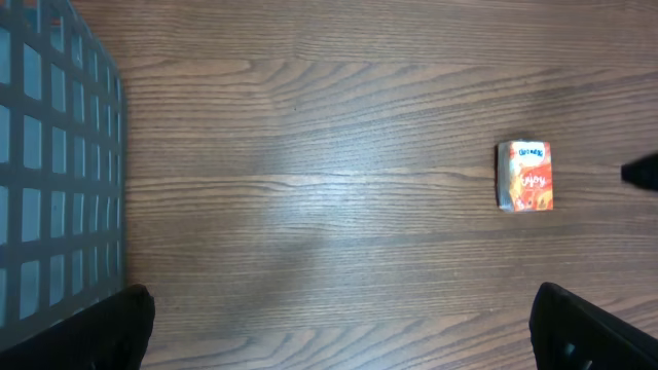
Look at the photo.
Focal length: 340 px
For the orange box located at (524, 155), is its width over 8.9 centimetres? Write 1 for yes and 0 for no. 0
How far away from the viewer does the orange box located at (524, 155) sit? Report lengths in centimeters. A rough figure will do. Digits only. 36
